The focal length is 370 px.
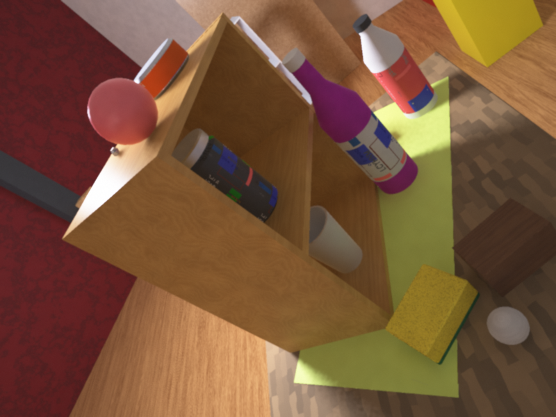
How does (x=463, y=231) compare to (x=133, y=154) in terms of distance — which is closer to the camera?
(x=133, y=154)

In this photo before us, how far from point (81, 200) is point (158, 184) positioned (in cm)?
247.5

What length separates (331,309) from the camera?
1.650ft

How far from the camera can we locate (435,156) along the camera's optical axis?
0.65 metres

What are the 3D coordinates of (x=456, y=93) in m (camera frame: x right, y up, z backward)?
(0.335, 0.215, -0.694)

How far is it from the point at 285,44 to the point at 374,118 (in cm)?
199.6

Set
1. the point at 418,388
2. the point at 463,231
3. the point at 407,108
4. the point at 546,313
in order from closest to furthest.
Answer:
the point at 546,313 → the point at 418,388 → the point at 463,231 → the point at 407,108

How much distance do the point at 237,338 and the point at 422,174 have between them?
144.9 centimetres

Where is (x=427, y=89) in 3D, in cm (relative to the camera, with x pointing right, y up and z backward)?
(28.1, 22.5, -70.0)

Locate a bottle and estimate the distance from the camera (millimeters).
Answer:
[395,69], 661 millimeters

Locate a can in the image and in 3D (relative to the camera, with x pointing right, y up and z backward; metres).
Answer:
(162,68), at (-0.148, 0.180, -0.477)

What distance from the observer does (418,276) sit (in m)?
0.49

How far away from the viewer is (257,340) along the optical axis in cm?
171.7

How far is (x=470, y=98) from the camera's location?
0.66m

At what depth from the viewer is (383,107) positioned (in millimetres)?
837

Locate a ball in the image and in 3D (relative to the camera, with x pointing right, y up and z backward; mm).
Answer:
[122, 111], at (-147, 92, -352)

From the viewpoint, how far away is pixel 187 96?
387 millimetres

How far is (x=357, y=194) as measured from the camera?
2.353ft

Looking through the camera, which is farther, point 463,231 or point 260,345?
point 260,345

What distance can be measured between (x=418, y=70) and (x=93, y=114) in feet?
1.86
